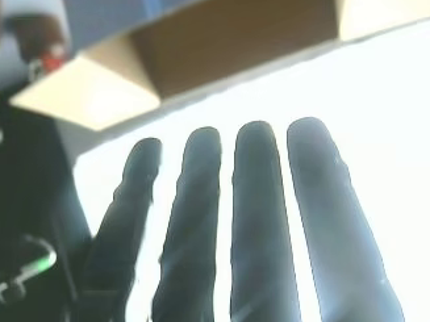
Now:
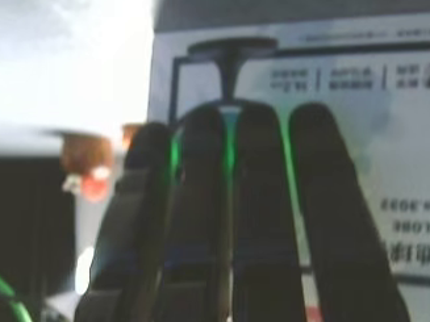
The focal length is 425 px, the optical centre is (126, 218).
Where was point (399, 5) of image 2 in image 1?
out of view
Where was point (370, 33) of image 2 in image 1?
out of view
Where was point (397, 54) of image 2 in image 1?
out of view
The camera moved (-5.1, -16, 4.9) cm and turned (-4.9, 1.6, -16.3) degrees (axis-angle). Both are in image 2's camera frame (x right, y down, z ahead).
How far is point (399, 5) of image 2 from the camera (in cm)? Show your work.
Same point in image 1: out of view, so can't triangulate
Depth by eye ≈ 16.3 cm
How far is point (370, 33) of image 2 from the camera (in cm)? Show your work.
Same point in image 1: out of view, so can't triangulate
Depth by eye ≈ 17.2 cm
